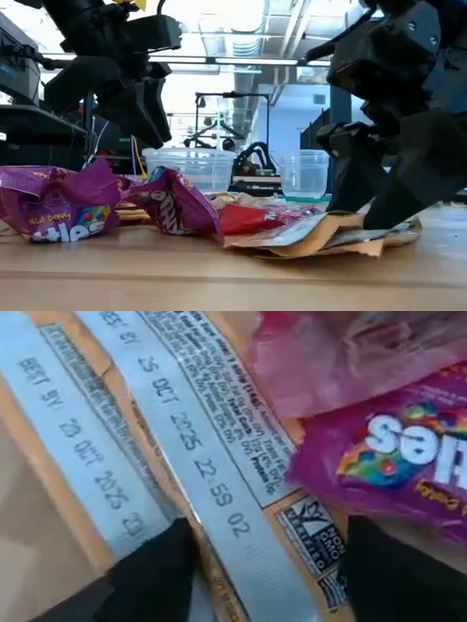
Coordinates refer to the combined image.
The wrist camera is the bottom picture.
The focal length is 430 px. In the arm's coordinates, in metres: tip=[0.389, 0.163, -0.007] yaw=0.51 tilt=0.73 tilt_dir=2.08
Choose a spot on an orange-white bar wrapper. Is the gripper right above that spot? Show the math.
Orange-white bar wrapper: pixel (193, 478)
Going straight down, the gripper lands at: (271, 538)
Offset right in the picture ≈ -0.020 m
Offset up in the picture ≈ 0.012 m
Picture right, in the arm's axes = (cos(yaw), sin(yaw)) = (cos(0.51), sin(0.51)) = (0.873, 0.488)
Picture up, in the arm's axes = (-sin(yaw), cos(yaw)) = (-0.488, 0.873)
Move = offset right * picture right + offset up * picture up = -0.020 * (0.873, 0.488) + 0.012 * (-0.488, 0.873) = (-0.023, 0.001) m
Goal = tip + move = (0.389, 0.163) + (-0.023, 0.001) = (0.366, 0.164) m
Distance to move = sqrt((-0.023)^2 + 0.001^2) = 0.023 m
Lined up (within 0.02 m)? 0.023 >= 0.02, so no
